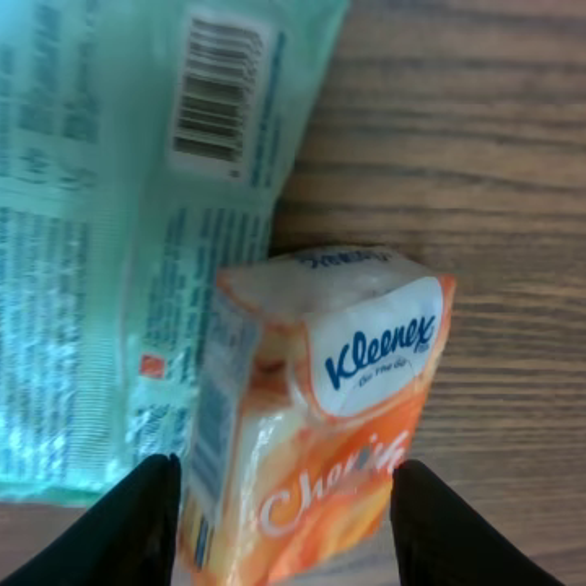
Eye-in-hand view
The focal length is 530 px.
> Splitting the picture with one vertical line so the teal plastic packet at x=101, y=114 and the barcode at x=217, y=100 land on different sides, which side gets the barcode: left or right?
Right
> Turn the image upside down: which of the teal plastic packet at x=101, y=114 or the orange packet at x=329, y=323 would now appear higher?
The orange packet
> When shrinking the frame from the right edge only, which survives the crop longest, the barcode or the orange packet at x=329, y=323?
The barcode
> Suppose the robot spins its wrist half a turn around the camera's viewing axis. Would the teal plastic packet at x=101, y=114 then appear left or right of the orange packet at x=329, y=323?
Right
